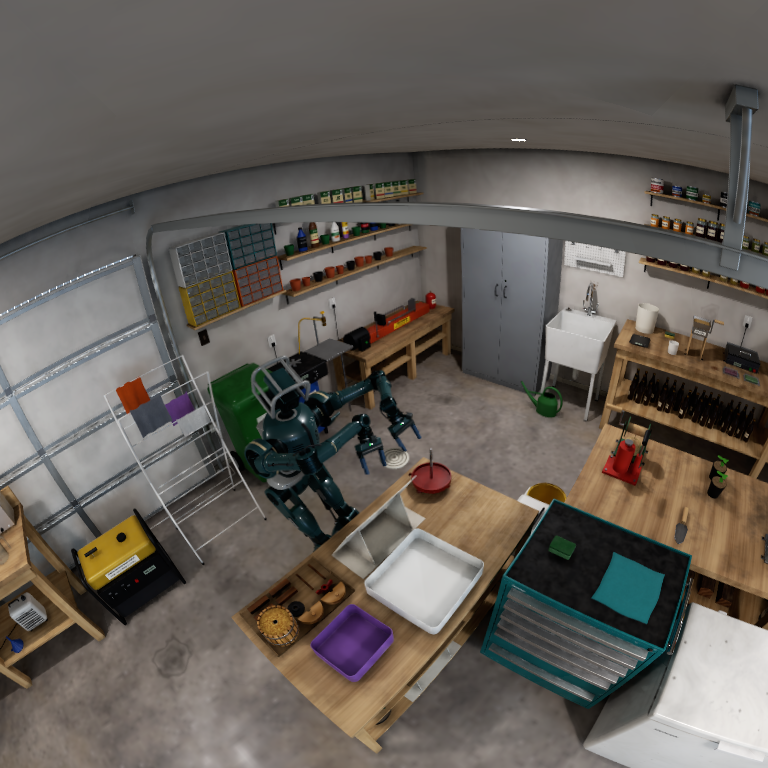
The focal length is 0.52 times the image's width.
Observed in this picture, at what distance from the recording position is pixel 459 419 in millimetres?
3699

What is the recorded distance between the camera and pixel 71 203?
4.079 ft

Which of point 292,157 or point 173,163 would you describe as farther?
point 292,157

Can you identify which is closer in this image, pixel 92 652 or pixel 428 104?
pixel 428 104

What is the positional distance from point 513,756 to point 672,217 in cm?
393.1

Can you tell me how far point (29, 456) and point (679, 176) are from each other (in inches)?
212.17

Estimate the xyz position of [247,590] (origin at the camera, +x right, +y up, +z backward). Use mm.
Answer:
(-903, -1367, -2278)

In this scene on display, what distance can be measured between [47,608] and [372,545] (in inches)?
93.60

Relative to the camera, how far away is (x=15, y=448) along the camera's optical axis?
72.73 inches

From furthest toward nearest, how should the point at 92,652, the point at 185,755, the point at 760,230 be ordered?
the point at 760,230, the point at 92,652, the point at 185,755

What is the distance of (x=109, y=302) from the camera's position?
2.175m

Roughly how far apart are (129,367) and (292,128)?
221.1cm

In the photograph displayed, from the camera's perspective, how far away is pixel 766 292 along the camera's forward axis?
209.8 cm

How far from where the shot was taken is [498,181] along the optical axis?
11.526 ft

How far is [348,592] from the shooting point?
1448 mm

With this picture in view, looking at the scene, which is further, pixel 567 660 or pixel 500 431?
pixel 500 431

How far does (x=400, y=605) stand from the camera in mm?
1385

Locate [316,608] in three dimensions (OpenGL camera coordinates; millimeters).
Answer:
(-264, -879, -1369)

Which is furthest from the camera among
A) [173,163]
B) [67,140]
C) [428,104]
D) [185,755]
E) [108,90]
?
[185,755]

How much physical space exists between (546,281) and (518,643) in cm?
289.4

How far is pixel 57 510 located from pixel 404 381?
3.609 m

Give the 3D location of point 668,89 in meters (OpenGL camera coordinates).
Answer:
(0.454, 0.470, -0.391)

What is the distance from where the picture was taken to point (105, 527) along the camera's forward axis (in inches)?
98.82
